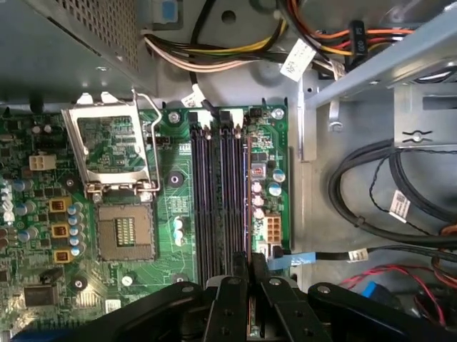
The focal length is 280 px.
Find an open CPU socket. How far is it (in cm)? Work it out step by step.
Position in the image: (125, 228)
Edges: (97, 233), (153, 232)
Span in pixels = √((153 - 97)² + (233 - 232)²) = 56 px
Actual span ≈ 4.1 cm
Depth = focal length · actual span / span in pixels = 280 · 4.1 / 56 = 20.5 cm
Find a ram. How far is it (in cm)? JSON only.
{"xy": [248, 214], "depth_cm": 19.4}
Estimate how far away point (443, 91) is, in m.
0.15
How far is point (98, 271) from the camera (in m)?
0.21
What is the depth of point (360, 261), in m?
0.21
